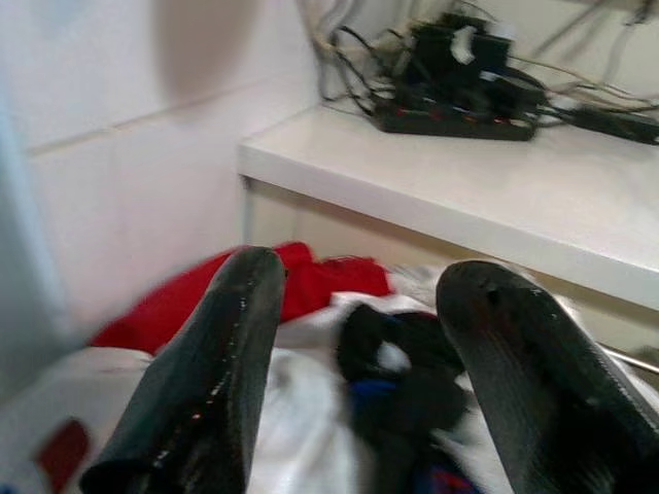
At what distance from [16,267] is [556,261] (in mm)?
388

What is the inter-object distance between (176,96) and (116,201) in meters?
0.087

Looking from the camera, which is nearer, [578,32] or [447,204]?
[447,204]

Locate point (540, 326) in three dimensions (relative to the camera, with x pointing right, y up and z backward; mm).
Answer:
(35, -14, -68)

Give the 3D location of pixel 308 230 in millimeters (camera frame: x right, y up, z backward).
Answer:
(-21, 12, -437)

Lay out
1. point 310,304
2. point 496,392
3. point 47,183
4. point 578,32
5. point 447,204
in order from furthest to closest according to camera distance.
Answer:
point 578,32
point 447,204
point 310,304
point 47,183
point 496,392

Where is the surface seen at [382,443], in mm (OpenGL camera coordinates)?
(24, -89, -183)

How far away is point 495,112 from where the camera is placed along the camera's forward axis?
552 mm

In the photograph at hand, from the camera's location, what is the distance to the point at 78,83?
229 mm

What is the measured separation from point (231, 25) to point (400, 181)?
0.196 meters

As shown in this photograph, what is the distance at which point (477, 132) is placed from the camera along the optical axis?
523mm

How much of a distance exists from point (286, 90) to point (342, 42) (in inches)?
4.66

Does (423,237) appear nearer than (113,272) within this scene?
No

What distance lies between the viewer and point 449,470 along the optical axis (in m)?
0.176

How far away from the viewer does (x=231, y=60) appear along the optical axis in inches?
13.63

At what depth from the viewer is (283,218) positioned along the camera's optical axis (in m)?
0.439

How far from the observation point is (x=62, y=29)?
0.210m

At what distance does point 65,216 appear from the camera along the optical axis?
25.1 cm

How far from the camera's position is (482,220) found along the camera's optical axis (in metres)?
0.358

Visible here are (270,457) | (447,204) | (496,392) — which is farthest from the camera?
(447,204)

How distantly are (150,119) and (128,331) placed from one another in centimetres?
14.6

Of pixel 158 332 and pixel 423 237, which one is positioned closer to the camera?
pixel 158 332

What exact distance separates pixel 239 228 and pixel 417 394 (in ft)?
1.056
